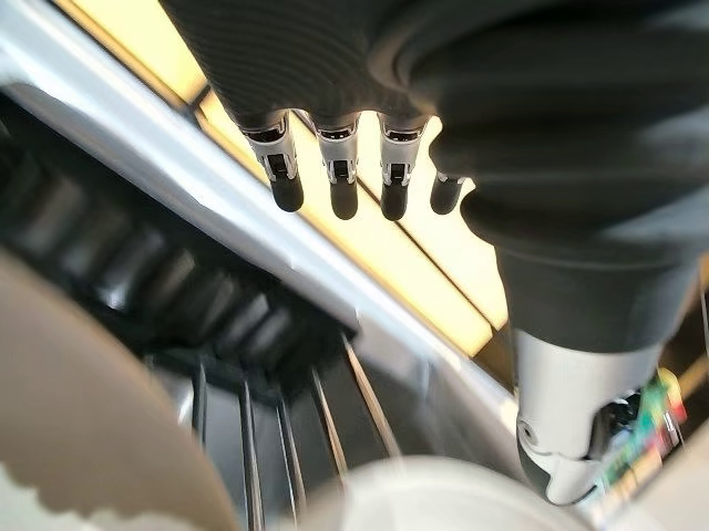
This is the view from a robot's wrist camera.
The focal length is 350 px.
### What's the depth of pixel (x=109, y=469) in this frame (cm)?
~11.0 centimeters.

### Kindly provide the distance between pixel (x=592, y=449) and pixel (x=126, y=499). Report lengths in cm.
~13.0 centimeters.

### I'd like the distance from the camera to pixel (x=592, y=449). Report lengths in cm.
~6.9 centimeters.

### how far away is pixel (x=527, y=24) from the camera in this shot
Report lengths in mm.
~41 millimeters.

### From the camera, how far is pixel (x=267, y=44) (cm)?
~6.3 centimeters.

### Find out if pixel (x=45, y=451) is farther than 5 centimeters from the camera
Yep.

